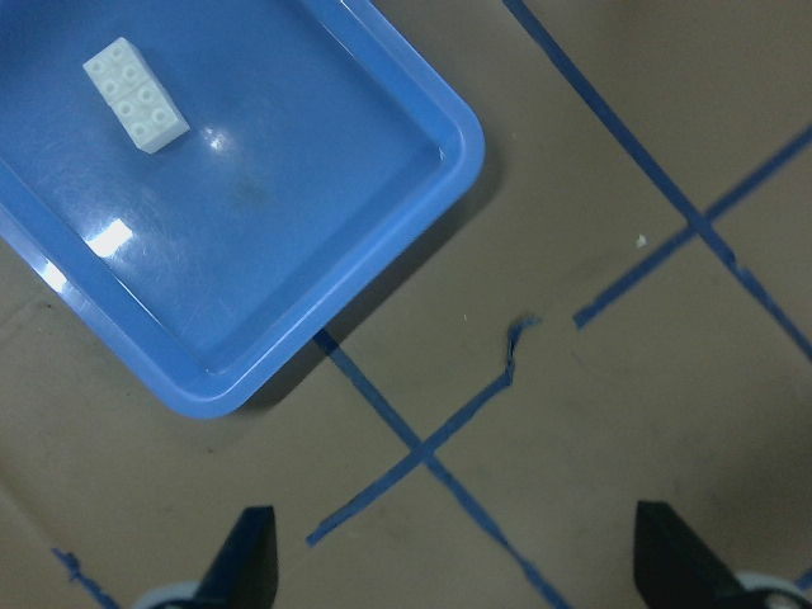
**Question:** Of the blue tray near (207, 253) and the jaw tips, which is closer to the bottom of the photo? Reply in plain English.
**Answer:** The jaw tips are nearer the bottom of the photo than the blue tray near (207, 253).

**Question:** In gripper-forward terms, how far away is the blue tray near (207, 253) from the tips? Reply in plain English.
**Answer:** About 9.6 in along the axis.

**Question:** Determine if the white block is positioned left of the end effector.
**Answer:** Yes

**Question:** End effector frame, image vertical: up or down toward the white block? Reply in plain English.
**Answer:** Direction: up.

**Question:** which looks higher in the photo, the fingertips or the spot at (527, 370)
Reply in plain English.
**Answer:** In the photo, the spot at (527, 370) appears higher than the fingertips.

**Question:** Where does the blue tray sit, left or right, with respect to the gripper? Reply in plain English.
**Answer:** Hmm, left.

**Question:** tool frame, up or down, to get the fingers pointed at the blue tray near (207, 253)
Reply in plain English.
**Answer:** It's up.

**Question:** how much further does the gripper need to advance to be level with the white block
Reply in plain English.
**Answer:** 9.2 in forward.

